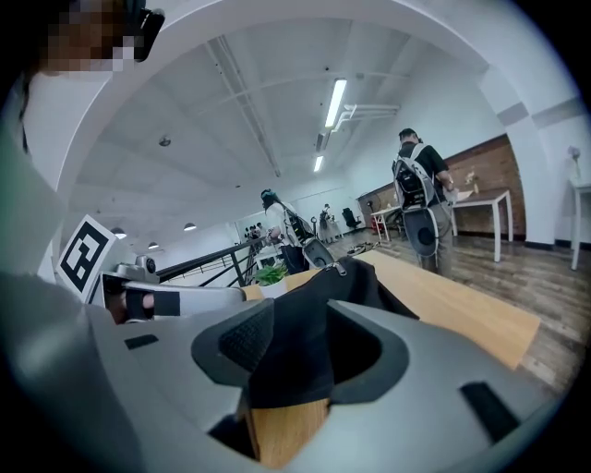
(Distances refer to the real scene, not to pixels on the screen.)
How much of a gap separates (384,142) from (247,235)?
5.743 m

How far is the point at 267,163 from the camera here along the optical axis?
473.4 cm

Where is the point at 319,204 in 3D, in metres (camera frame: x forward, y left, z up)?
(5.817, -0.999, 1.191)

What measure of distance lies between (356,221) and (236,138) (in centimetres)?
518.9

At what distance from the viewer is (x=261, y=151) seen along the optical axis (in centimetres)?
389.4

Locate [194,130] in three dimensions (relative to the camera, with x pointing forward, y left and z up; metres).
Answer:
(2.210, 2.215, 2.212)

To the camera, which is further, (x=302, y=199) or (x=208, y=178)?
(x=302, y=199)

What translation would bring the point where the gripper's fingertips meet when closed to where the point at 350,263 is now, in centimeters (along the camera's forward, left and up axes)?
(10.4, -9.3, 0.3)

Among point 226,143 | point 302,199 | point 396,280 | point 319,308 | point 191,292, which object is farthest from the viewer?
point 302,199

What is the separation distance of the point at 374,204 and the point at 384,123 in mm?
2456

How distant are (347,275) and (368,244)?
10.930 feet

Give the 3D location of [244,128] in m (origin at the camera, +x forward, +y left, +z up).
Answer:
(2.745, 1.239, 2.462)

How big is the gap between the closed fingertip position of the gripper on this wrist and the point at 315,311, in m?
0.104

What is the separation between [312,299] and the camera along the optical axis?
19.0 cm

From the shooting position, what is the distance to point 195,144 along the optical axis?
2624mm

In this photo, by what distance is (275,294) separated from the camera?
48.3 cm

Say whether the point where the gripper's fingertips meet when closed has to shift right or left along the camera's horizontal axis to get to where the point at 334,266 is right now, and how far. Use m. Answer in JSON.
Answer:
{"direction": "right", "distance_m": 0.069}

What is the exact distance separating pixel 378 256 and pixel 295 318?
633 mm

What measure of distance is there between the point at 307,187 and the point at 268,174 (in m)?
1.782

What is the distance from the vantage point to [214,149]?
3091mm

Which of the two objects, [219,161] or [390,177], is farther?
[219,161]

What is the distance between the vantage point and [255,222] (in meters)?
5.744

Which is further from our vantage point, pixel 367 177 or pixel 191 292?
pixel 367 177

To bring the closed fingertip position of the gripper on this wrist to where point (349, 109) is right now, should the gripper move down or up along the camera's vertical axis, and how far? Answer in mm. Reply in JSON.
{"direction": "up", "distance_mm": 2277}

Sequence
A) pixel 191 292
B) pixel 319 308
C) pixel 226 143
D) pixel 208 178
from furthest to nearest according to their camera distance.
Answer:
pixel 208 178 → pixel 226 143 → pixel 319 308 → pixel 191 292

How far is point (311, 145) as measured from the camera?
4.089 meters

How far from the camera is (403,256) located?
2.002 m
